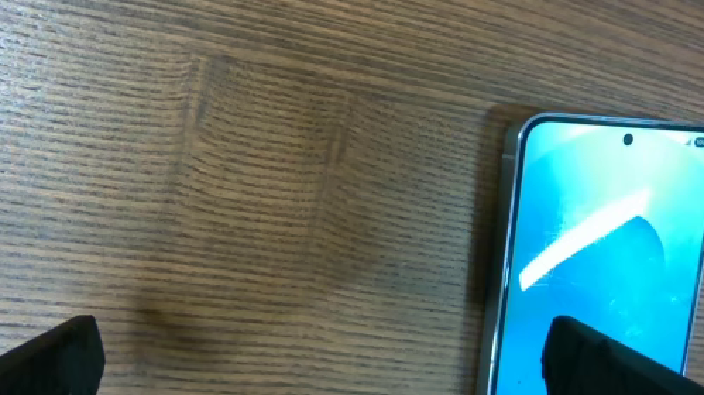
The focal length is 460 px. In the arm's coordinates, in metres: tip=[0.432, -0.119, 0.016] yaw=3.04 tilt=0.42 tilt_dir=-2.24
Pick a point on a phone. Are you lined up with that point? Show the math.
Phone: at (611, 178)
Spot straight below the gripper: (300, 295)
Gap right in the picture ≈ 0.089 m
Gap up in the picture ≈ 0.030 m
Picture right, in the arm's axes = (cos(yaw), sin(yaw)) = (cos(3.04), sin(3.04)) = (-0.995, 0.101)
Picture up, in the arm's axes = (-sin(yaw), cos(yaw)) = (-0.101, -0.995)
Move = gap right × picture right + gap up × picture up = 0.089 × (-0.995, 0.101) + 0.030 × (-0.101, -0.995) = (-0.092, -0.021) m
Goal = tip + move = (0.432, -0.119) + (-0.092, -0.021) = (0.340, -0.140) m
Length of the move = √((-0.092)² + (-0.021)²) = 0.094 m
Lined up (within 0.02 m)? 0.094 ≥ 0.02, so no
